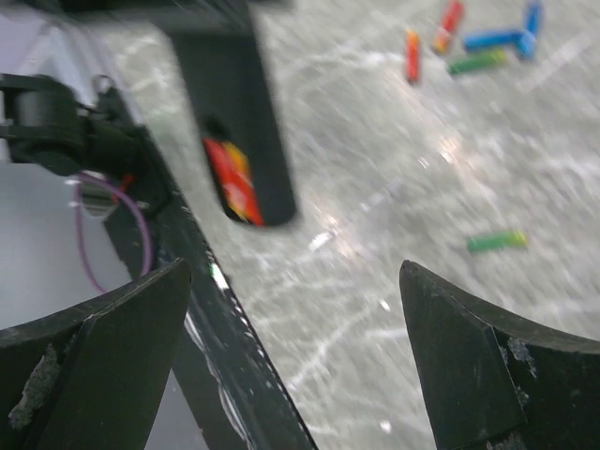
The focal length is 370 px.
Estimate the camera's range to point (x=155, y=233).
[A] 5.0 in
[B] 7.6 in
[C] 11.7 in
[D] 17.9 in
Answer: D
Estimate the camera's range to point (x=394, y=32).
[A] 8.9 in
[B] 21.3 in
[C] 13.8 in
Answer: C
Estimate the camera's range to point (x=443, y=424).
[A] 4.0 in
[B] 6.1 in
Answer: A
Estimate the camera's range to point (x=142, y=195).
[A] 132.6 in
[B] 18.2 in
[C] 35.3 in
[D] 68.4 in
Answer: B
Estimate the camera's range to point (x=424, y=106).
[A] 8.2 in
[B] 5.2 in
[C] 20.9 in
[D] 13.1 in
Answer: D
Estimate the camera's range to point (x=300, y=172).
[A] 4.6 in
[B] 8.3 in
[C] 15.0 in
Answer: C
